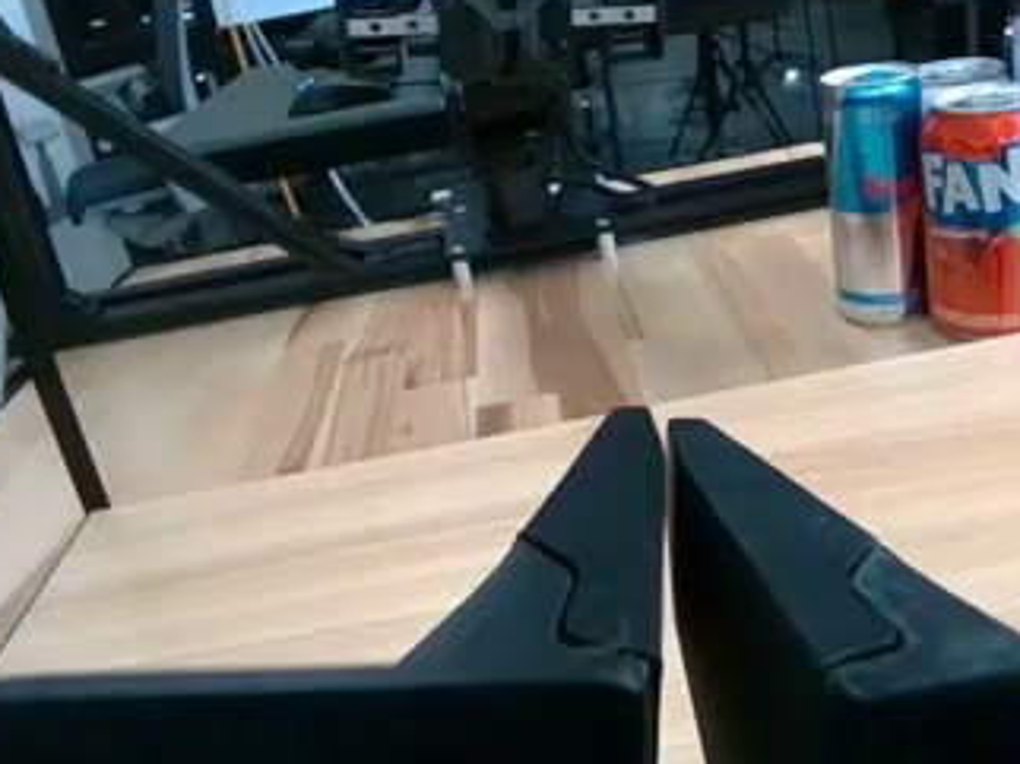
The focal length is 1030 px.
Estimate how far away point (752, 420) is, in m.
0.413
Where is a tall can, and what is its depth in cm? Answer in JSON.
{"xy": [866, 90], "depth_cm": 53.6}
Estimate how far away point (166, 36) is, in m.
3.008
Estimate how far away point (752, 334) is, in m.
0.590
